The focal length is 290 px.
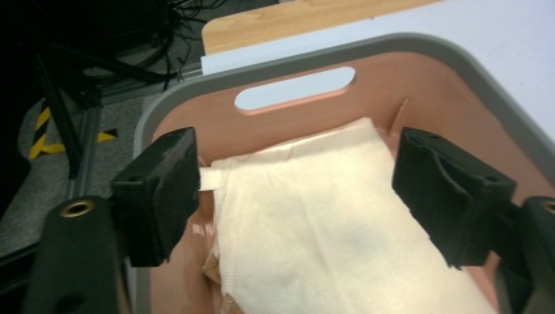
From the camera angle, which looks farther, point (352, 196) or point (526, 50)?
point (526, 50)

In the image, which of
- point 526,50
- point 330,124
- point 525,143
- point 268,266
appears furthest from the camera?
point 526,50

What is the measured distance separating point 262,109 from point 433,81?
11.4 centimetres

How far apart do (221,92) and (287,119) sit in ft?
0.179

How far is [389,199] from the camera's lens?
0.212 m

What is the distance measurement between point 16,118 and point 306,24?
1391 millimetres

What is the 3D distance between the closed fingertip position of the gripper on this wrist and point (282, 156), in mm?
120

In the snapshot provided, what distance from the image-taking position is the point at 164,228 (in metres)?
0.074

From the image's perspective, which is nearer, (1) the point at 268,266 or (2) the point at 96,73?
(1) the point at 268,266

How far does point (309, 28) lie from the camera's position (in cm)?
35.3

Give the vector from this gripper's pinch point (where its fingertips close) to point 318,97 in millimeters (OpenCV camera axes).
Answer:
(19, -44, 90)

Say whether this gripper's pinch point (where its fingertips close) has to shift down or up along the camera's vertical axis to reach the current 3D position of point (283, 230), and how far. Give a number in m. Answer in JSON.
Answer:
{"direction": "down", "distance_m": 0.052}

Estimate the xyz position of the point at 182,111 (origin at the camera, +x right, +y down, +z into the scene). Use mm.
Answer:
(-60, -29, 178)

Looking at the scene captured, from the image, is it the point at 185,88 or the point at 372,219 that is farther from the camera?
the point at 372,219

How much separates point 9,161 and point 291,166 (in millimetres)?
1294

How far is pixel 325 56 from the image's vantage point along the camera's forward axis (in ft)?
0.567

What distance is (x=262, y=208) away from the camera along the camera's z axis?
0.216 m

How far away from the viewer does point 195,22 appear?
151.5 centimetres

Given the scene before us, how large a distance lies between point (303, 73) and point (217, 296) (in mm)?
159

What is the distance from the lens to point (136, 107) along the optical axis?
1206mm

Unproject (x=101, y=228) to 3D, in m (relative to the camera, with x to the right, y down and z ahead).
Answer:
(-0.038, 0.015, 0.060)

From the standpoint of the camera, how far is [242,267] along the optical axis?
19.5cm

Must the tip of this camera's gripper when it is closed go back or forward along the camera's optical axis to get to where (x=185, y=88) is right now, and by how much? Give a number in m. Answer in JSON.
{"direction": "forward", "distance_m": 0.059}

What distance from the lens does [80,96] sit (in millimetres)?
1162

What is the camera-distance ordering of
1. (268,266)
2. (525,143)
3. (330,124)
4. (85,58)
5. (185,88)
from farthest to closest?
(85,58), (330,124), (268,266), (185,88), (525,143)

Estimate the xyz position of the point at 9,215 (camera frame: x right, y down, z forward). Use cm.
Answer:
(-95.6, 20.7, 100.8)

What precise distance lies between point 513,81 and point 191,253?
0.317 m
